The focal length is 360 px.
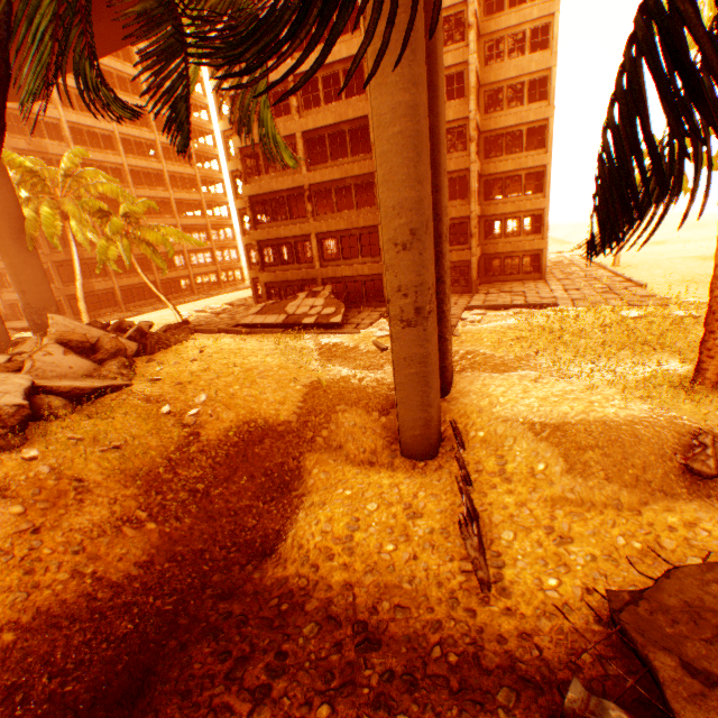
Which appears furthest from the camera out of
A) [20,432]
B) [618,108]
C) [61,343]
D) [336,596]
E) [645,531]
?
[61,343]

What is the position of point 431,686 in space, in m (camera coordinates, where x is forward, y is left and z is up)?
(5.59, -1.13, -5.09)

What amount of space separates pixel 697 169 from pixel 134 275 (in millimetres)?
45731

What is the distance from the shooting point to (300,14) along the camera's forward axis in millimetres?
2277

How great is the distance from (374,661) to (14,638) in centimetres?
568

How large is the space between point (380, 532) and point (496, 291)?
73.3ft

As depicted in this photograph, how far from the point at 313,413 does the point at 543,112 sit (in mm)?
27738

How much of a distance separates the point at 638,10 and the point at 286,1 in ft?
6.25

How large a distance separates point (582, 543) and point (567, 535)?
318mm

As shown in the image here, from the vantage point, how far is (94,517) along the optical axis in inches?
305

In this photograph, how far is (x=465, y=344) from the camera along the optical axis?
17.0 m

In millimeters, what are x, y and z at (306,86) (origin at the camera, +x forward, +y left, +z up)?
(23984, 3485, 18176)

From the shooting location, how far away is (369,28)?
7.58ft

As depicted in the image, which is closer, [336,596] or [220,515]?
[336,596]

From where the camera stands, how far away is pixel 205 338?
23141 mm

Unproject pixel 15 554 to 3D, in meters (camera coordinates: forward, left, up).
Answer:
(6.62, 6.34, -3.61)

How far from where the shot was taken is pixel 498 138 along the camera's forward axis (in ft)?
102

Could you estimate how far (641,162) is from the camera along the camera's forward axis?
210cm

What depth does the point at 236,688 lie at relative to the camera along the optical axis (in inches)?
226

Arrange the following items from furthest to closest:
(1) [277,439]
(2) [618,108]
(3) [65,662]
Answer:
(1) [277,439], (3) [65,662], (2) [618,108]

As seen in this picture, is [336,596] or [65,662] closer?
[65,662]

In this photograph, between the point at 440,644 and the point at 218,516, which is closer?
the point at 440,644

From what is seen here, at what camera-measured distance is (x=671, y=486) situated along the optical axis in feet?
28.1
